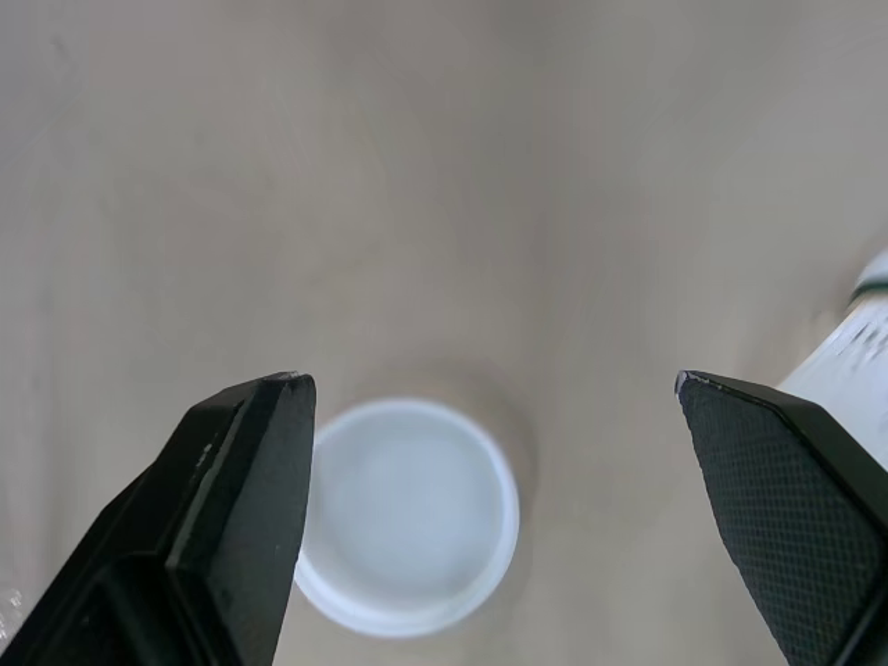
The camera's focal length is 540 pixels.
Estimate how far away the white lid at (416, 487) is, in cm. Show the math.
Real size ~ 6.7 cm
Edges: (393, 638), (430, 402)
Apparent size = sqrt((430 - 393)**2 + (638 - 402)**2) = 239 px
Distance from the camera = focal length * real size / apparent size = 540 * 6.7 / 239 = 15.1 cm
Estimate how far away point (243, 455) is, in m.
0.066
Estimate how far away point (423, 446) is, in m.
0.152
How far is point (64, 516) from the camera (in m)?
0.150
